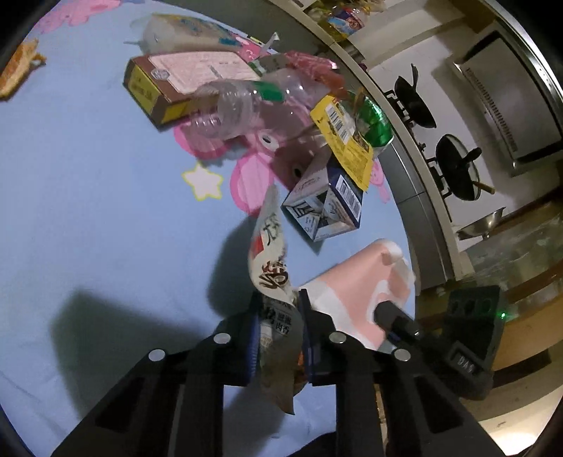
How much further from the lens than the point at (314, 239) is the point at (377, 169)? About 9 inches
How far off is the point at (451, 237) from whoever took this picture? About 24 inches
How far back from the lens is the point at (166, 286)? About 3 inches
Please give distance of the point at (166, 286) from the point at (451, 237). About 34 inches
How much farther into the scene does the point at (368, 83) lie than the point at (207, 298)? About 21 inches
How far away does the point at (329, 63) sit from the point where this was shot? About 6 inches
